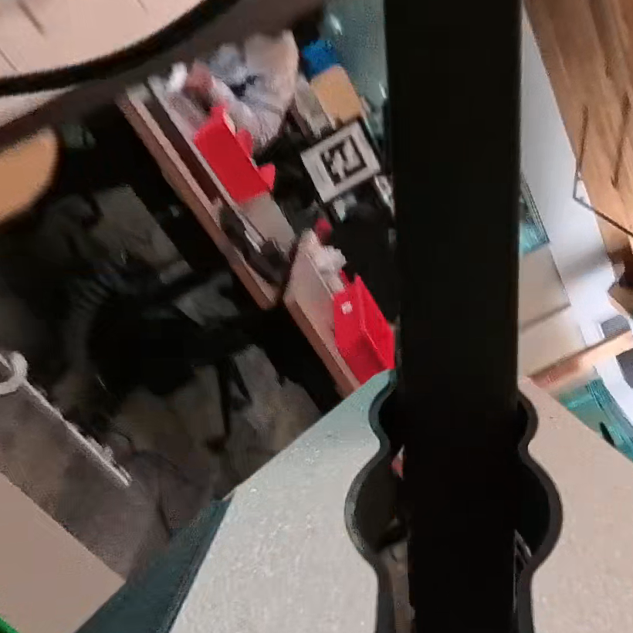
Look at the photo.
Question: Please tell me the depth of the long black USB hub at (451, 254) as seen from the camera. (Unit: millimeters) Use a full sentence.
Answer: Relative to the camera, the long black USB hub at (451, 254) sits at a depth of 107 mm.

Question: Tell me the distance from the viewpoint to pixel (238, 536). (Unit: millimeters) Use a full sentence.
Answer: Relative to the camera, pixel (238, 536) sits at a depth of 87 mm.

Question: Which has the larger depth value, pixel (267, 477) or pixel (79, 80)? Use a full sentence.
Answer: Seen from the camera, of pixel (267, 477) and pixel (79, 80) the further one is pixel (79, 80).

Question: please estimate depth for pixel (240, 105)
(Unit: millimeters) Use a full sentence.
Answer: The camera sees pixel (240, 105) at a depth of 2106 mm.

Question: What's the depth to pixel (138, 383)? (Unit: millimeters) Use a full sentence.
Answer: The z-distance from the camera to pixel (138, 383) is 2239 mm.

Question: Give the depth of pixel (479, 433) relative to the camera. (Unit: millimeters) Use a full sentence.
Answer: The distance between the lens and pixel (479, 433) is 110 mm.

